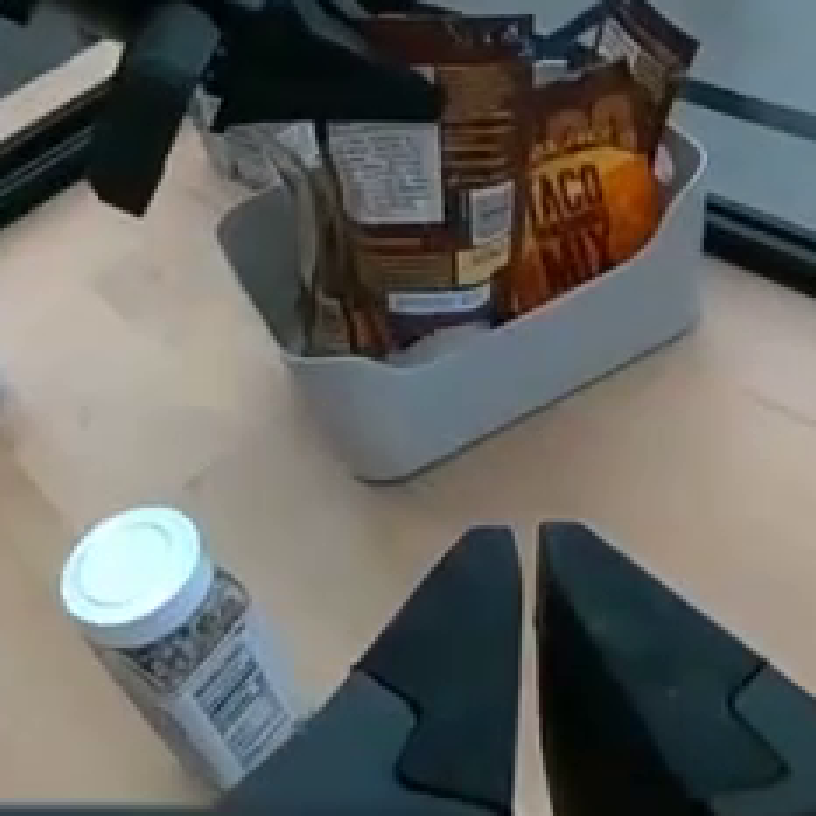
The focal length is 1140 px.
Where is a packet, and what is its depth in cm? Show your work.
Pixel: (425, 173)
Opposite edges: (334, 185), (520, 185)
Span in pixels = 520 - 334 = 186 px
True span ≈ 7.4 cm
Distance = focal length * true span / span in pixels = 1140 * 7.4 / 186 = 45.4 cm
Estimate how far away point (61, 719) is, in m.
0.440
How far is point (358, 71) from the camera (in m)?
0.385
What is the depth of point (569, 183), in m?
0.465
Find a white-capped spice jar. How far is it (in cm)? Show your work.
Pixel: (162, 607)
Opposite edges: (122, 688), (243, 592)
Span in pixels = sqrt((243 - 122)^2 + (688 - 592)^2) = 154 px
True span ≈ 4.6 cm
Distance = focal length * true span / span in pixels = 1140 * 4.6 / 154 = 34.1 cm
